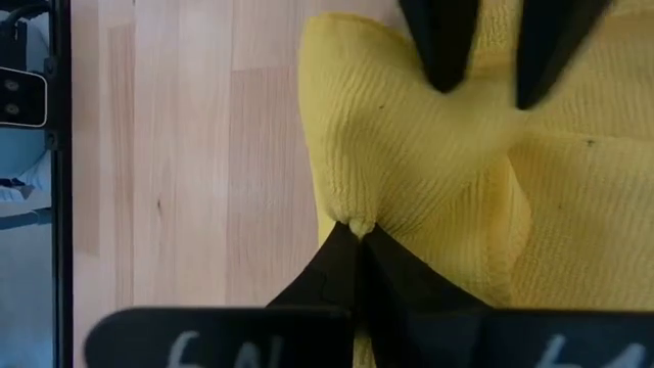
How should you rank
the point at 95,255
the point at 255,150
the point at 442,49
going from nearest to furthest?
1. the point at 442,49
2. the point at 255,150
3. the point at 95,255

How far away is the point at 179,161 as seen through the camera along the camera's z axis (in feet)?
0.703

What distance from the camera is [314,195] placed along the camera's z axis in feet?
0.545

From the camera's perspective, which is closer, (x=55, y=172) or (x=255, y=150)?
(x=255, y=150)

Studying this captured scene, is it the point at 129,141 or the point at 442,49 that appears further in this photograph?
the point at 129,141

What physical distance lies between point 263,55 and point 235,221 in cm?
9.3

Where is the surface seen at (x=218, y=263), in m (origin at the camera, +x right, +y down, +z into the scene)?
(-0.066, 0.047, 0.201)

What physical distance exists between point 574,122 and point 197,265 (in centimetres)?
20.5

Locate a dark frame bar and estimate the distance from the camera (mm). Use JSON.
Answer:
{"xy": [62, 153], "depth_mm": 286}

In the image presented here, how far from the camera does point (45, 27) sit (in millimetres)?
285

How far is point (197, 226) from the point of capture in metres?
0.208

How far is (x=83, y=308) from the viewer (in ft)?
0.935

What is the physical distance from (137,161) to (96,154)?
5.6cm

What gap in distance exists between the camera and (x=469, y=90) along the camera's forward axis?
0.110 meters

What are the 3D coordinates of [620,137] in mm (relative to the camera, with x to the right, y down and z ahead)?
(92, -15, 103)

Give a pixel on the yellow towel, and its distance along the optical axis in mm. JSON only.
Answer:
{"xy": [429, 153], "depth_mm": 103}

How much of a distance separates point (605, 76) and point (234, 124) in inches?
6.51

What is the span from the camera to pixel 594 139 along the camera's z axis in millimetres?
106

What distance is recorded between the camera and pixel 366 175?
0.099 metres
